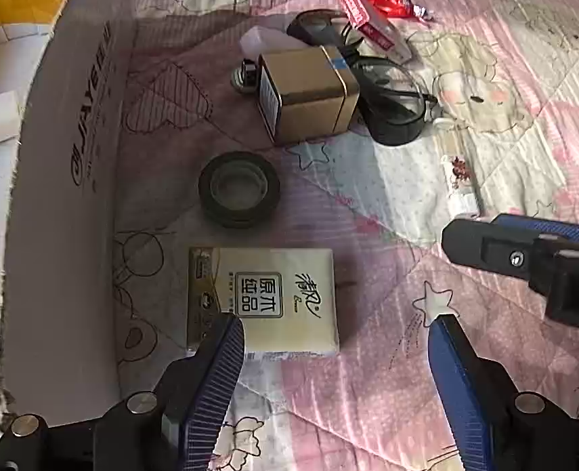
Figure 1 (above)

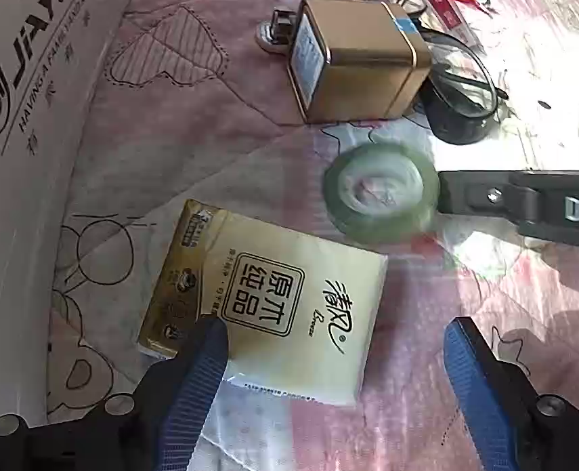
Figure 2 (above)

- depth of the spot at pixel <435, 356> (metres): 0.157
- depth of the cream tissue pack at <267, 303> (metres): 0.131
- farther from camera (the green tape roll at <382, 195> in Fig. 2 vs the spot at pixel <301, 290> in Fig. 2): green tape roll at <382, 195> in Fig. 2
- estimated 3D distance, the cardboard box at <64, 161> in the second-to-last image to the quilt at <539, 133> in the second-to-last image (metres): 0.357
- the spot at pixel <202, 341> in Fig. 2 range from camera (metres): 0.103
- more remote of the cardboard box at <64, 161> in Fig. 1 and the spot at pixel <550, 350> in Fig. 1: spot at pixel <550, 350> in Fig. 1
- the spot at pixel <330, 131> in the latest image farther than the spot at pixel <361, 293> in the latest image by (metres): 0.057
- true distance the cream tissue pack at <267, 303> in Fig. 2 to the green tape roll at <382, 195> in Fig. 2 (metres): 0.070
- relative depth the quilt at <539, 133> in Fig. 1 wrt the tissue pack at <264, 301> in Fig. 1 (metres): 0.113
